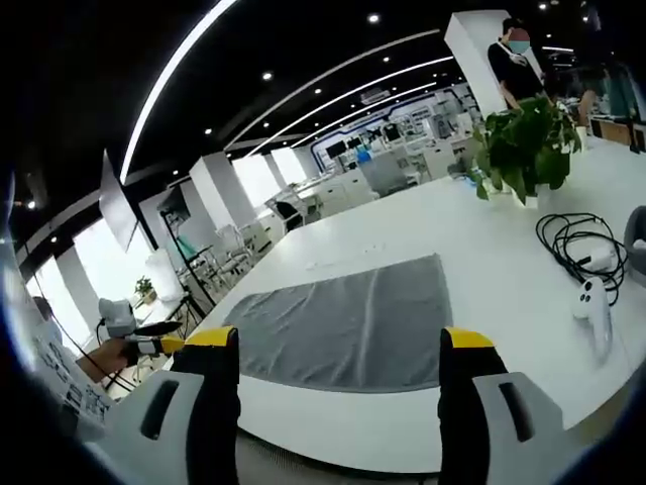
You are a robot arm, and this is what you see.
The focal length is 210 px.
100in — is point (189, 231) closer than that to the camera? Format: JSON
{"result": false}

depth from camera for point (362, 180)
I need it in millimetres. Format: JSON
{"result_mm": 2783}

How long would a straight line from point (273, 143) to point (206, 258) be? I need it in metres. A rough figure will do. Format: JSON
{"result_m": 4.38}

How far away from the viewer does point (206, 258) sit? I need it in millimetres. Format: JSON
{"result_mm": 2303}

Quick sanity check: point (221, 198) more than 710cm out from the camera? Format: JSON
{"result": false}

